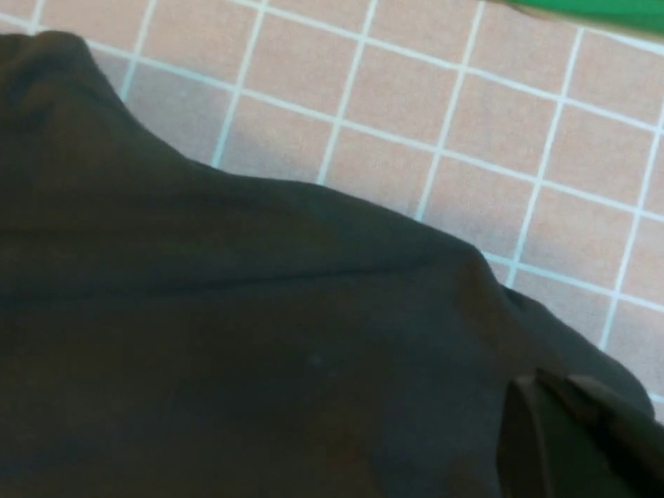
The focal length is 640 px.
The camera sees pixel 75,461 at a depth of 24.8 cm.
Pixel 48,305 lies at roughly 25.5 cm from the camera.
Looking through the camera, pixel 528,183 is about 28.2 cm away.
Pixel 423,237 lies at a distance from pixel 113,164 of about 13.3 cm.
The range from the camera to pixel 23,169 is 26.4 cm.
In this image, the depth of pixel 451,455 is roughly 26.0 cm.
